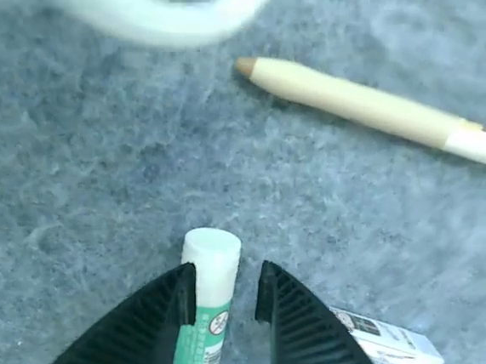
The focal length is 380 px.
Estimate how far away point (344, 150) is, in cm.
13.1
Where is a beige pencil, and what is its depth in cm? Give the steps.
Pixel: (349, 105)
Edge pixels: (357, 122), (369, 87)
Size in pixels = sqrt((369 - 357)^2 + (122 - 87)^2) = 37 px
True size ≈ 1.1 cm
Distance = focal length * true size / size in pixels = 380 * 1.1 / 37 = 11.3 cm
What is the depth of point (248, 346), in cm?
15.9
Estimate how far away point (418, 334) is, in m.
0.151
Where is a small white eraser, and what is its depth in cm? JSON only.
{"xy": [389, 346], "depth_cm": 13.6}
